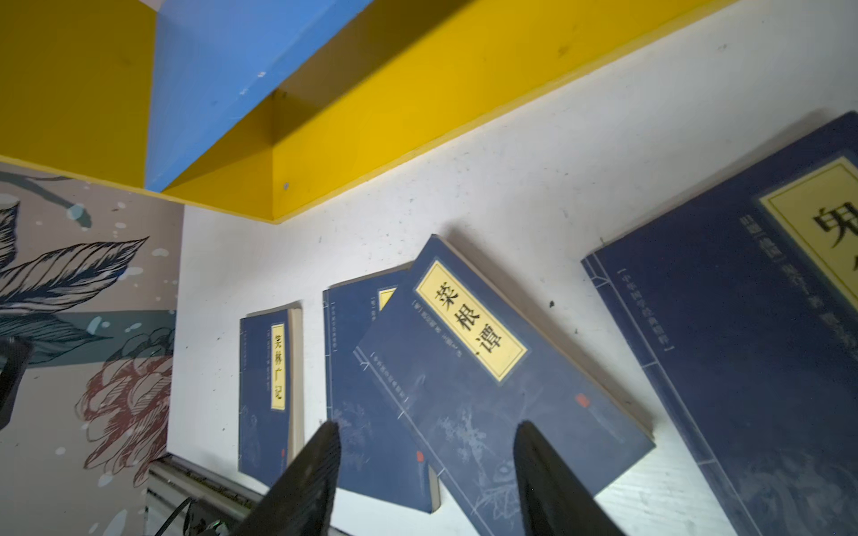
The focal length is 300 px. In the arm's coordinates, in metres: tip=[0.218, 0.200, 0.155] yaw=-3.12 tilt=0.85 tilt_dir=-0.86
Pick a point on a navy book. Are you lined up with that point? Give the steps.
Navy book: at (385, 470)
Spot straight below the gripper: (540, 370)
Offset right in the picture ≈ -0.138 m
Offset up in the picture ≈ -0.093 m
Picture right, in the arm's axes = (cos(yaw), sin(yaw)) = (cos(-3.12), sin(-3.12)) = (-1.000, -0.022)
Picture up, in the arm's axes = (-sin(yaw), cos(yaw)) = (0.022, -1.000)
Move = offset right · picture right + offset up · picture up = -0.138 · (-1.000, -0.022) + (-0.093) · (0.022, -1.000) = (0.136, 0.096) m
New position = tip + move = (0.218, 0.200) + (0.136, 0.096) = (0.354, 0.296) m
Distance to move = √(0.136² + 0.096²) = 0.166 m
Lined up (within 0.02 m)? 0.166 ≥ 0.02, so no
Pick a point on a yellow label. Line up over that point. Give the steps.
Yellow label: at (493, 345)
Spot straight below the gripper: (540, 370)
Offset right in the picture ≈ -0.032 m
Offset up in the picture ≈ 0.014 m
Picture right, in the arm's axes = (cos(yaw), sin(yaw)) = (cos(-3.12), sin(-3.12)) = (-1.000, -0.022)
Picture up, in the arm's axes = (-sin(yaw), cos(yaw)) = (0.022, -1.000)
Move = offset right · picture right + offset up · picture up = -0.032 · (-1.000, -0.022) + 0.014 · (0.022, -1.000) = (0.032, -0.013) m
New position = tip + move = (0.218, 0.200) + (0.032, -0.013) = (0.250, 0.187) m
Distance to move = √(0.032² + (-0.013)²) = 0.035 m
Lined up already (within 0.02 m)? 0.035 ≥ 0.02, so no
